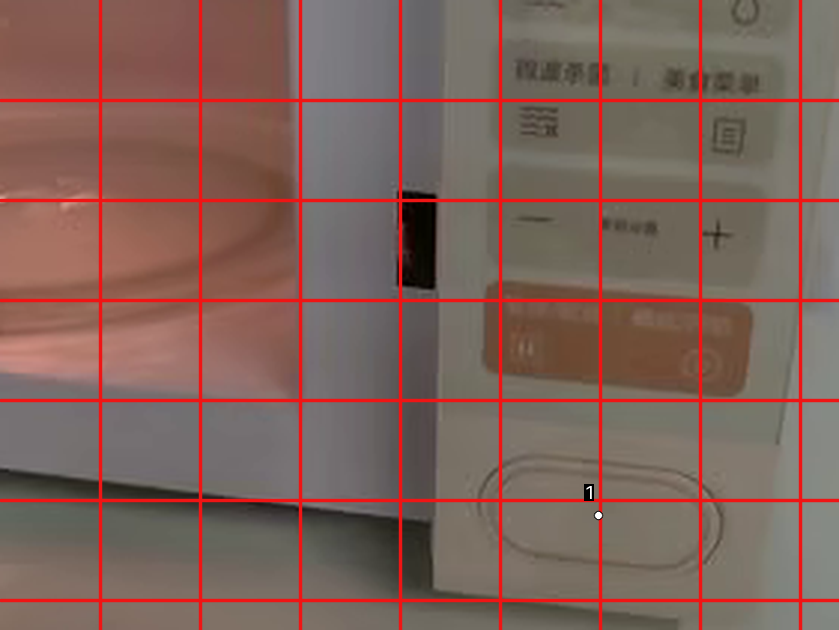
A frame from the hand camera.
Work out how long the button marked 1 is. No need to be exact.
around 58 mm
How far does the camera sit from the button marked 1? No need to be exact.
I'd estimate 279 mm.
